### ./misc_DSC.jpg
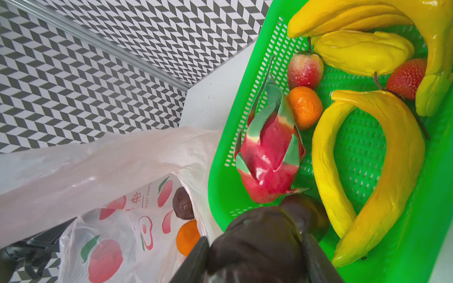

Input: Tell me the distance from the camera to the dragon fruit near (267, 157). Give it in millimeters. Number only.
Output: 218
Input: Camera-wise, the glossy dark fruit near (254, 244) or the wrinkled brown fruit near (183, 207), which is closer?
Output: glossy dark fruit
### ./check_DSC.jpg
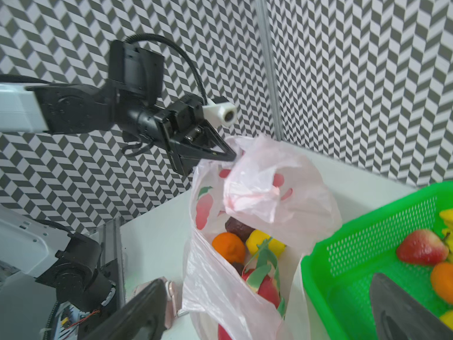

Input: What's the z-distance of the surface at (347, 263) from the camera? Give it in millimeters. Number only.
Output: 332
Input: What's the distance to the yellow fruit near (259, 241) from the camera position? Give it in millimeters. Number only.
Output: 411
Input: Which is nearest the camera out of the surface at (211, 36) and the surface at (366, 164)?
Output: surface at (366, 164)
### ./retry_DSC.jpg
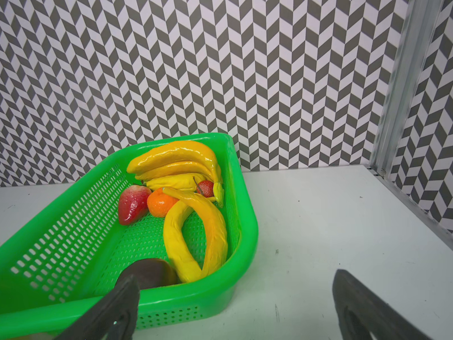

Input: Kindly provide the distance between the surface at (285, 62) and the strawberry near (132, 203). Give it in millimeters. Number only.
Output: 389
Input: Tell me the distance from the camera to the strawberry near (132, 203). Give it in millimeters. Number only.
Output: 332
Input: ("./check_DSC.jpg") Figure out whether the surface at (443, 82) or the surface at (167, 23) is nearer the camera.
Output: surface at (443, 82)
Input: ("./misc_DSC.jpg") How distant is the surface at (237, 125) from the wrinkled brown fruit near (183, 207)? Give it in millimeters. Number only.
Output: 257
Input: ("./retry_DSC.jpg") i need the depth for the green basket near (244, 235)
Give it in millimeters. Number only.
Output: 166
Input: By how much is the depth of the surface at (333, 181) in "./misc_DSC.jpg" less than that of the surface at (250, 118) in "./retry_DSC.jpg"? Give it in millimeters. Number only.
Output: 241
